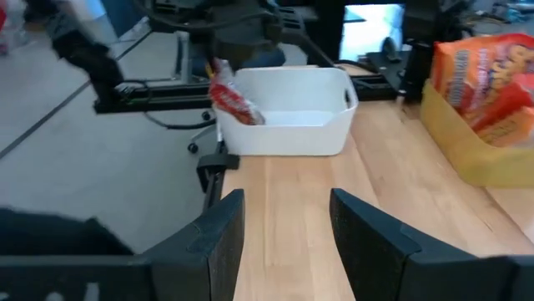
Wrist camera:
With the picture turned half a revolution, where would the orange-edged packet @ (511,133) lie relative to the gripper, right or left? Left
Would at least one of these be false in the camera view: 'the orange-edged packet @ (511,133) is right of the gripper', 'the gripper is left of the orange-edged packet @ (511,133)'? No
